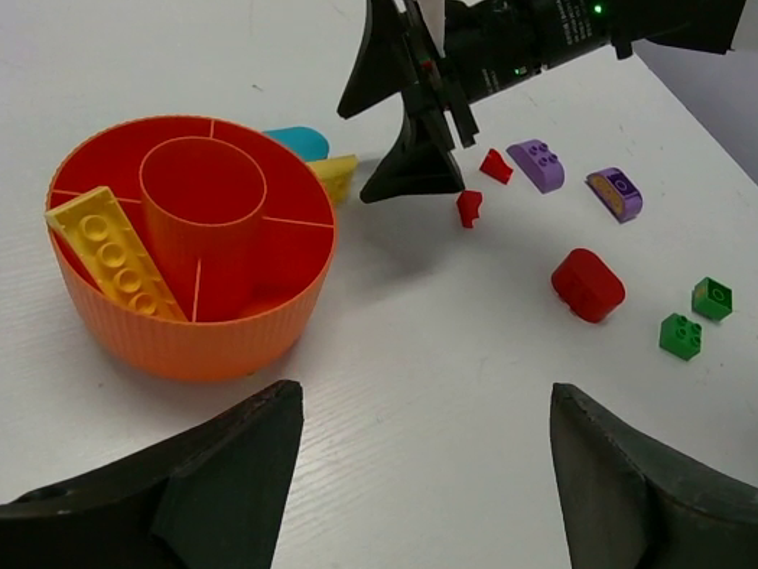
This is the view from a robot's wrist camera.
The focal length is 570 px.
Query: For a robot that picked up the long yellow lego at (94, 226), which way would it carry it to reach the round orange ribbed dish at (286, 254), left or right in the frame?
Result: right
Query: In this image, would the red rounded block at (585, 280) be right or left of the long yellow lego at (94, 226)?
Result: right
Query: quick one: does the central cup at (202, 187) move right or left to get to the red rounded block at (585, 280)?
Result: right
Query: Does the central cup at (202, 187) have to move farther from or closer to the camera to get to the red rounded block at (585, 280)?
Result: farther
